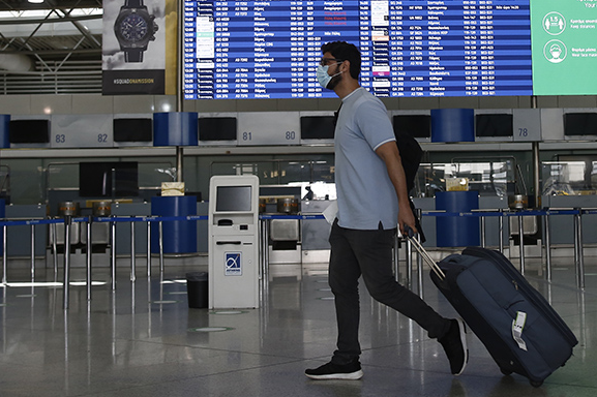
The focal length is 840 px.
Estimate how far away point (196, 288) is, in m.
7.645
